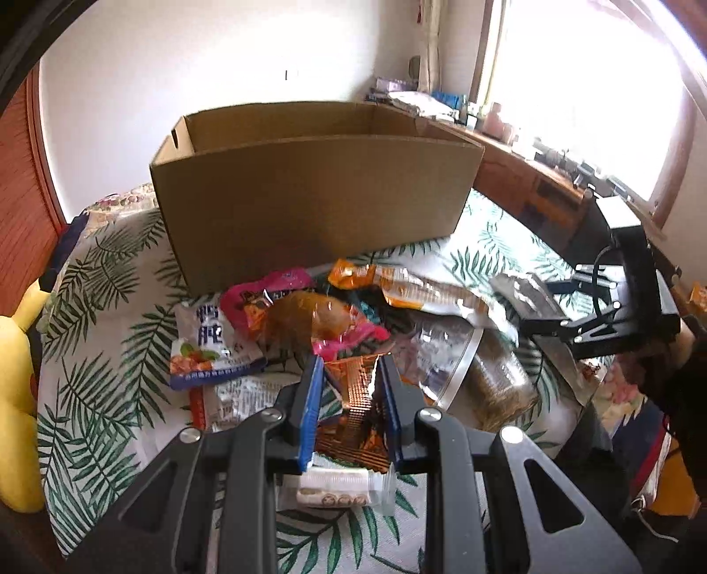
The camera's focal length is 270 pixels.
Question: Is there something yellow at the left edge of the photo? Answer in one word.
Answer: Yes

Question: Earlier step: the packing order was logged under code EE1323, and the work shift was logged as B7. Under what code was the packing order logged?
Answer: The packing order was logged under code EE1323.

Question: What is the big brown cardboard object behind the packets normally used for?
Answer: Storing or shipping things

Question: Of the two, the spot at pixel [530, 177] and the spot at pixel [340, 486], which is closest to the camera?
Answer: spot at pixel [340, 486]

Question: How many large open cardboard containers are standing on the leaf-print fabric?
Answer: There is one.

